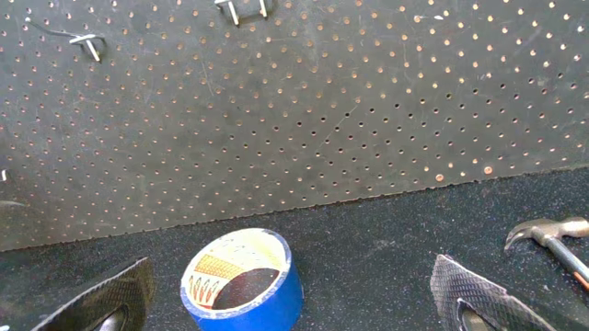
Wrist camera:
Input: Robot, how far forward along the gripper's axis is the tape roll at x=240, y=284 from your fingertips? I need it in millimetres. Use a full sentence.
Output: Ignoring sideways offset, the tape roll at x=240, y=284 is ahead of the fingertips along the tool axis by 128 millimetres.
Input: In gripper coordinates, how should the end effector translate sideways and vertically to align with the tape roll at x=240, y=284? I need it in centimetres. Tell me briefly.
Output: Move 5.3 centimetres left and 16.2 centimetres down.
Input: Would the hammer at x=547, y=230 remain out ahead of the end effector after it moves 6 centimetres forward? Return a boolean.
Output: True
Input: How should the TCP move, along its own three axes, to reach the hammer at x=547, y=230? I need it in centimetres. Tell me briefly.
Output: Move 20.9 centimetres right, 8.9 centimetres down and 12.5 centimetres forward.
